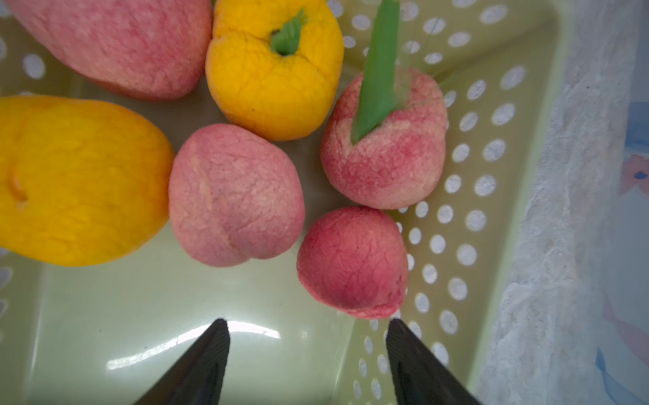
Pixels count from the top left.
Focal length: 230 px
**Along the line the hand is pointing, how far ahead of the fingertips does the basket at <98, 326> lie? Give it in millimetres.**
24

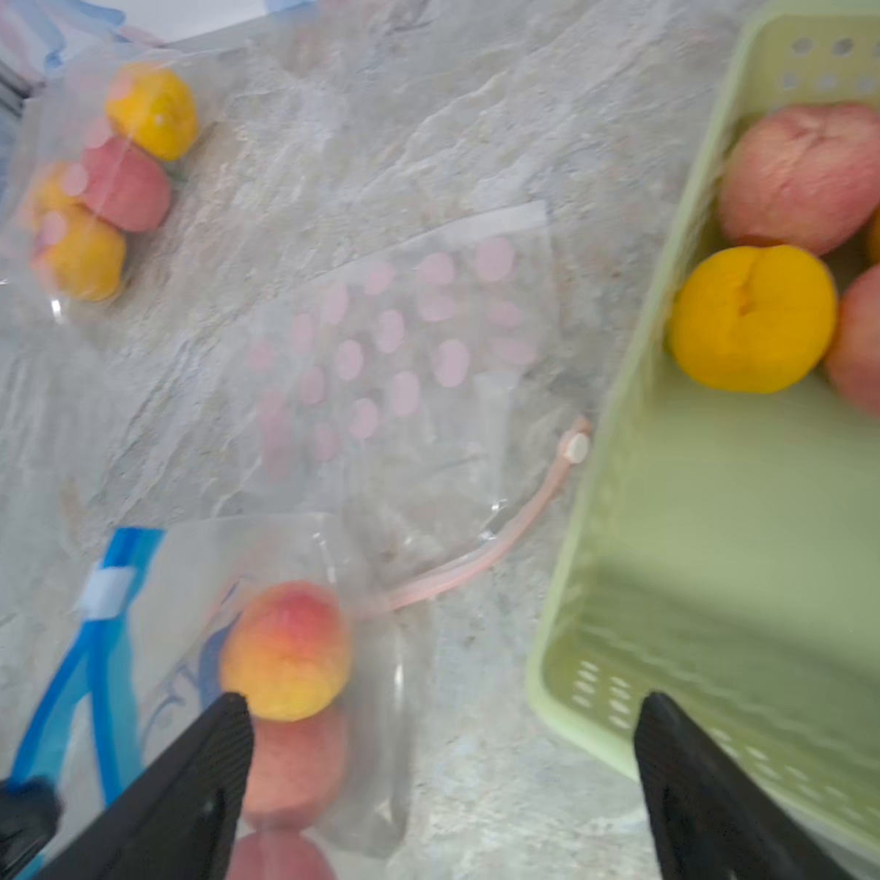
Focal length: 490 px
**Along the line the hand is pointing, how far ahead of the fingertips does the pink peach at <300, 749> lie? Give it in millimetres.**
86

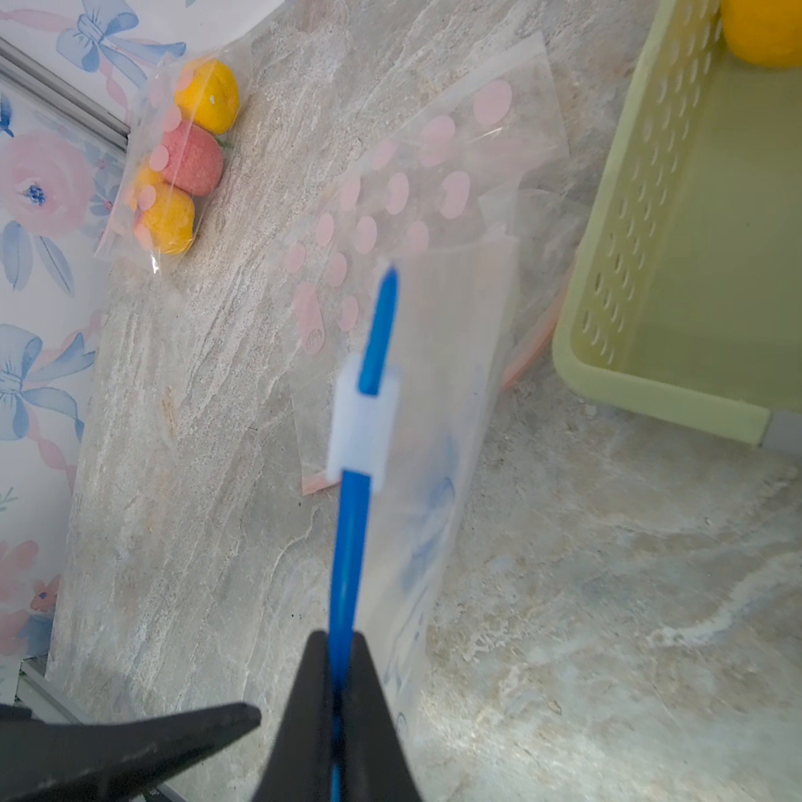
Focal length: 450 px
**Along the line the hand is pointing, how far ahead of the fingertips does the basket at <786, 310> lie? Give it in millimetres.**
133

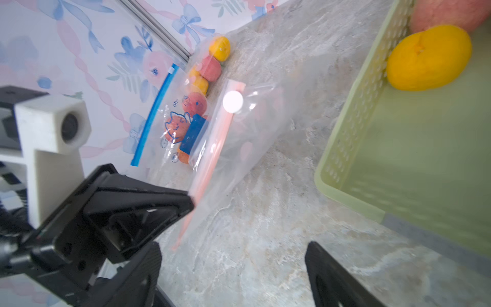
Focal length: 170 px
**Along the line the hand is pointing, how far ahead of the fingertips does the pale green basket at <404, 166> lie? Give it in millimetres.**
120

